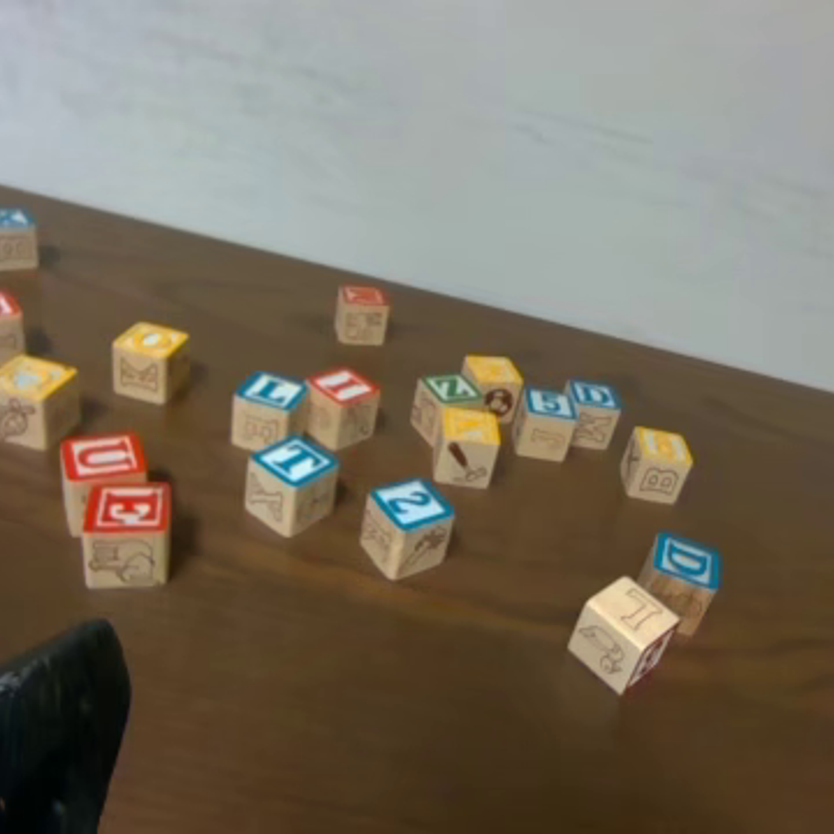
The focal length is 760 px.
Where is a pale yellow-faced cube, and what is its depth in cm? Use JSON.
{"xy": [151, 360], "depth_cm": 39.2}
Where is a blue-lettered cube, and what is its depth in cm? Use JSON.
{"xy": [290, 466], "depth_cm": 33.8}
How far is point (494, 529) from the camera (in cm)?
38.4
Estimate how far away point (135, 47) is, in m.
0.543
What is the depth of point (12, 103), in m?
0.569
